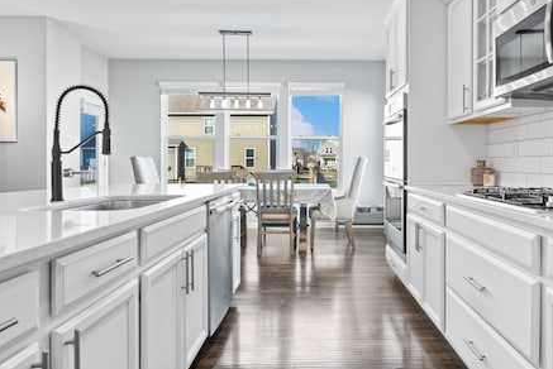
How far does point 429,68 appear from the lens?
2.95 meters

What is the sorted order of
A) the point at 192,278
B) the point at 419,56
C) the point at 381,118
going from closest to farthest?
1. the point at 192,278
2. the point at 419,56
3. the point at 381,118

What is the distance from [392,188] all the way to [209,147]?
394 cm

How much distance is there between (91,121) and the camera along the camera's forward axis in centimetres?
628

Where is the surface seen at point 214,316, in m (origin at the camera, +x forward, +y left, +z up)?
(2.37, 0.33, -0.72)

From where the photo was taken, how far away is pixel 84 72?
5977 millimetres

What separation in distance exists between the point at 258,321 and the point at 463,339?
4.29 ft

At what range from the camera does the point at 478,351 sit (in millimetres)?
1672

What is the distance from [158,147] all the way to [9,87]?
2.16m

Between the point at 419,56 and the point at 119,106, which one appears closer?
the point at 419,56

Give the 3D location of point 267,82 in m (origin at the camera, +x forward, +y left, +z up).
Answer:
(6.36, 0.12, 1.59)

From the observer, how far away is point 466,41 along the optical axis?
8.61ft

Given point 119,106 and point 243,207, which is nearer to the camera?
point 243,207

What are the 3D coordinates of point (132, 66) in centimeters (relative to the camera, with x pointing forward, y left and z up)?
(661, 222, 186)

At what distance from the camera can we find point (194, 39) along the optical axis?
5368 millimetres

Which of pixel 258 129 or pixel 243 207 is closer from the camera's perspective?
pixel 243 207

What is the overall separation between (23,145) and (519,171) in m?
5.10

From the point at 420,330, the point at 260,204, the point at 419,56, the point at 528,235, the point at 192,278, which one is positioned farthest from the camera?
the point at 260,204

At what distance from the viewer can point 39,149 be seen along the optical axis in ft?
16.4

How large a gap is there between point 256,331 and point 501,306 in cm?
152

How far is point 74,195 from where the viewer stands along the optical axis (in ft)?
7.09

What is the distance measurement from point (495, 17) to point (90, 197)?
2.36m

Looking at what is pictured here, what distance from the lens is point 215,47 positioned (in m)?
5.71
